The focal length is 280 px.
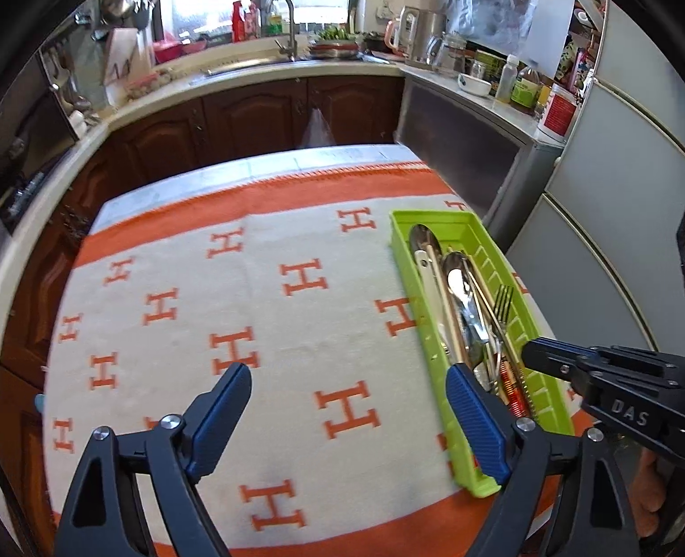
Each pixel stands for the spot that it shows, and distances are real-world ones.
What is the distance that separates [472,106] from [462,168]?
20.4cm

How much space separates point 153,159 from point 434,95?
0.98 m

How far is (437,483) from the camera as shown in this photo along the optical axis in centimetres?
17.3

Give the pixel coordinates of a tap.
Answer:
(293,29)

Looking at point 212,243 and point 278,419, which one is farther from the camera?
point 212,243

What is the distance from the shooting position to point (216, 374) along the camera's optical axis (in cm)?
22.7

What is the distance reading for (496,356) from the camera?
0.765 feet

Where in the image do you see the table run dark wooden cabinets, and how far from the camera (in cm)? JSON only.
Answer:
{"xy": [257, 120], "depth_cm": 82.1}

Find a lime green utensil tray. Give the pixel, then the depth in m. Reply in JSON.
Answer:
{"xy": [469, 463], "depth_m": 0.152}

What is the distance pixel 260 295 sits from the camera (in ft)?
0.93

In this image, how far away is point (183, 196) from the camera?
397 millimetres

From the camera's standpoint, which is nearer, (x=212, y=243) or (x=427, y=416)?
(x=427, y=416)

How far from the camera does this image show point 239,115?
2.552 feet

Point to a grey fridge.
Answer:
[622,191]

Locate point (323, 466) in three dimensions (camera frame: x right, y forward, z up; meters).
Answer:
(-0.016, 0.184, -0.150)

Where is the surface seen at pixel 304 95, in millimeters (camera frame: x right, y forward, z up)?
(-133, 805, 646)

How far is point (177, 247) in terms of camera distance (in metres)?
0.32

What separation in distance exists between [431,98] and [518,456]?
978 millimetres

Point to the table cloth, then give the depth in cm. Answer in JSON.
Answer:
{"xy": [257, 303], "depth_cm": 27.6}

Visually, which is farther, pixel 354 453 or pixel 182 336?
pixel 182 336

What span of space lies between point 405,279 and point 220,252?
0.22 m

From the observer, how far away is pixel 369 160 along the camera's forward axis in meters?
0.48
